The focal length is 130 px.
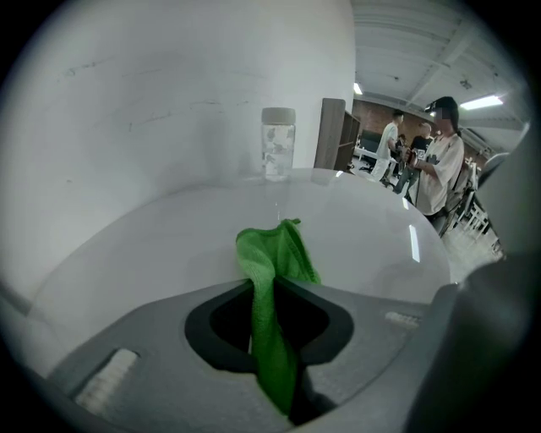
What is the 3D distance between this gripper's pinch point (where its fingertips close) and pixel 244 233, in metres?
0.052

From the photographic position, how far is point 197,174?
292 millimetres

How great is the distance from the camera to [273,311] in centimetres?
9.3

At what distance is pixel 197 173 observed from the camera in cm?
29.1

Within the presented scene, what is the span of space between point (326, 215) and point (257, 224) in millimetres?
113

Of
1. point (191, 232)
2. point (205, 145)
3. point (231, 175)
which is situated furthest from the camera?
point (231, 175)

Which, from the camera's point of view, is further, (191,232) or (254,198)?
(254,198)

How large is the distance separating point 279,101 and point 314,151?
1.475 feet

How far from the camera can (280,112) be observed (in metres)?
0.190

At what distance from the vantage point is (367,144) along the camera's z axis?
2458 millimetres

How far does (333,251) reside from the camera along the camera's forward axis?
0.146 metres

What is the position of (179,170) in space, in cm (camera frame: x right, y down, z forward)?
(-20.6, -10.4, 25.3)

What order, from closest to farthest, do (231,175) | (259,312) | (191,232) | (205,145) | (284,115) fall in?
1. (259,312)
2. (191,232)
3. (284,115)
4. (205,145)
5. (231,175)

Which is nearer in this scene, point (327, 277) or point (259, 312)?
point (259, 312)

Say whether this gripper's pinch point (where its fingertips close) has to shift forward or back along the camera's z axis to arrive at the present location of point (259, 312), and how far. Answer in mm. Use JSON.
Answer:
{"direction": "back", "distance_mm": 20}

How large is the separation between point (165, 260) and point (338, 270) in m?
0.208

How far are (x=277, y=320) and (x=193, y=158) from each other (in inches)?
13.51

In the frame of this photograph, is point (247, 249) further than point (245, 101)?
No

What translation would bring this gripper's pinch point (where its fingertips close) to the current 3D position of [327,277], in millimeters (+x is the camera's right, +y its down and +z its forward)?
(55, 13, 11)

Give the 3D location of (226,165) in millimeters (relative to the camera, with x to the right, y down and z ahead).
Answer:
(-121, -143, 344)

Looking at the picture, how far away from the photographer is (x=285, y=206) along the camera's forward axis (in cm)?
21.3

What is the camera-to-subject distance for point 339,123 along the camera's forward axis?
0.583 meters

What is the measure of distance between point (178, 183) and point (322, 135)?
2.648ft

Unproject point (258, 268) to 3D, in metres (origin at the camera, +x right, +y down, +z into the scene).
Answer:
(-0.009, 0.045, 0.103)

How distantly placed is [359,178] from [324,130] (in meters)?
0.533

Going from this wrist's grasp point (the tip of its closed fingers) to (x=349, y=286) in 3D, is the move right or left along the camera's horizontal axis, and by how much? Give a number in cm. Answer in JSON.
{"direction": "right", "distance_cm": 7.8}

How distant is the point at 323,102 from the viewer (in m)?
0.568
